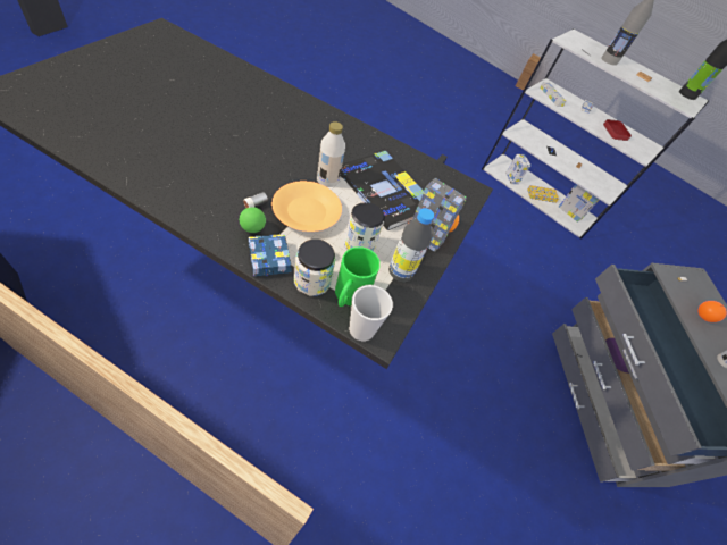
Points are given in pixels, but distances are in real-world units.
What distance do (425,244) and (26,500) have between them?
5.011 ft

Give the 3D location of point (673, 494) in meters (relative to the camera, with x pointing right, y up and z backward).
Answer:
(1.303, -0.935, -1.722)

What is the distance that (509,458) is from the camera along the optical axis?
1.684 metres

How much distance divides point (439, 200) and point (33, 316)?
0.752 m

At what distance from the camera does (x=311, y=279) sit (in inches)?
31.68

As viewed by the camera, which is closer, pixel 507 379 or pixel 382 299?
pixel 382 299

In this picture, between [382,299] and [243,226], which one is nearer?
[382,299]

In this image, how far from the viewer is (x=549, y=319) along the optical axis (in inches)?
84.48

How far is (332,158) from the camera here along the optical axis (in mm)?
984

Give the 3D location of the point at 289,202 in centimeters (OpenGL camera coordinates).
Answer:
(-18.1, 17.0, -99.5)

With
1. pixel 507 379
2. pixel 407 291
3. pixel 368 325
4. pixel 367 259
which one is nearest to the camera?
pixel 368 325

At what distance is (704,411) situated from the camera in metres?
1.408

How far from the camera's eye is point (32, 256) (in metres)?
1.815

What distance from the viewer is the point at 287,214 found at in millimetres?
973

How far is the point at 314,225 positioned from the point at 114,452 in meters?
1.165

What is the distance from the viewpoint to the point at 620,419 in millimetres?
1553

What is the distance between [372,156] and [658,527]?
183.7 centimetres

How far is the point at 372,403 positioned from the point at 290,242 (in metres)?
1.015

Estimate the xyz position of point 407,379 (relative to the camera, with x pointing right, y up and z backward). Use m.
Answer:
(0.193, -0.473, -1.802)

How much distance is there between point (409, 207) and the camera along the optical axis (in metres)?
1.044

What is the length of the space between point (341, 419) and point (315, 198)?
39.45 inches

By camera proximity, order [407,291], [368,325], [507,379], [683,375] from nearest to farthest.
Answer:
[368,325]
[407,291]
[683,375]
[507,379]

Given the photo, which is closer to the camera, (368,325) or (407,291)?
(368,325)
